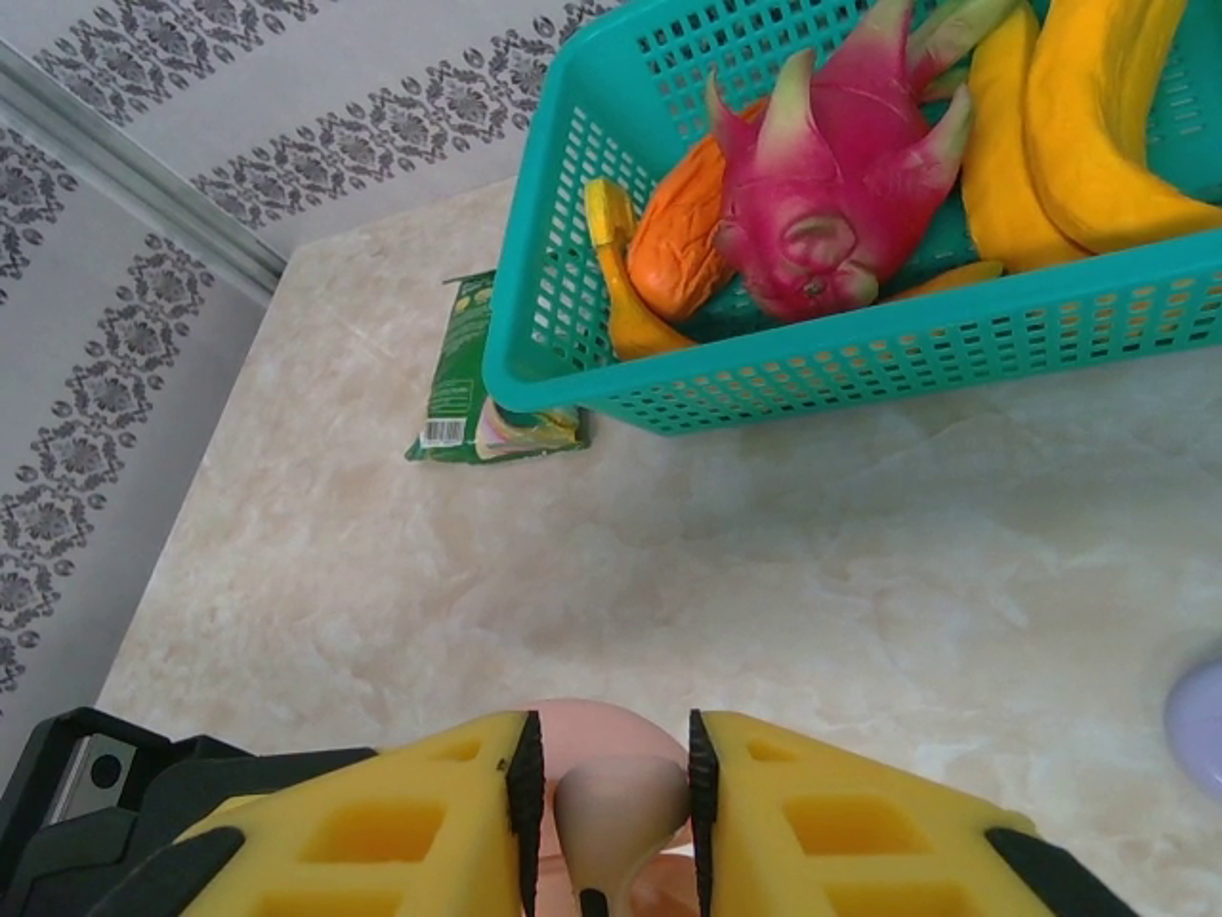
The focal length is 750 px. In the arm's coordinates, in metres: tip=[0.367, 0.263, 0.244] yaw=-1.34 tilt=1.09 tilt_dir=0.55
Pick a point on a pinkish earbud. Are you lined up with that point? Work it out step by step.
Pinkish earbud: pixel (619, 810)
Where the gripper would land if lowered straight down: (631, 755)
Offset right in the image ≈ -0.002 m
Offset up in the image ≈ -0.007 m
Image right, in the arm's axes = (cos(yaw), sin(yaw)) = (cos(-1.34), sin(-1.34)) = (0.229, -0.973)
Image up, in the arm's axes = (-sin(yaw), cos(yaw)) = (0.973, 0.229)
Move = offset right · image right + offset up · image up = -0.002 · (0.229, -0.973) + (-0.007) · (0.973, 0.229) = (-0.007, 0.000) m
Goal = tip + move = (0.367, 0.263) + (-0.007, 0.000) = (0.360, 0.263) m
Length of the move = √((-0.007)² + 0.000²) = 0.007 m
Lined up (within 0.02 m)? 0.007 < 0.02, so yes
